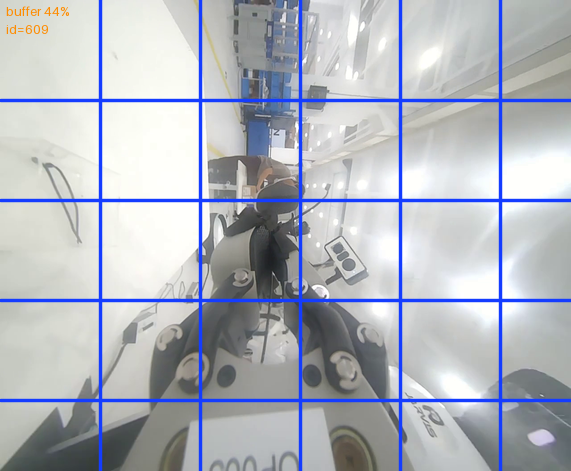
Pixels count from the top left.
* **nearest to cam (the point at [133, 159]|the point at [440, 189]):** the point at [133, 159]
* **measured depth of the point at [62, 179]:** 8.8 in
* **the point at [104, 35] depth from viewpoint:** 10.8 in
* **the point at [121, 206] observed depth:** 12.5 in
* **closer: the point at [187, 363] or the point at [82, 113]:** the point at [187, 363]
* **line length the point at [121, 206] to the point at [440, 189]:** 189.0 in
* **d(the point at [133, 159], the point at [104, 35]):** 6.4 in
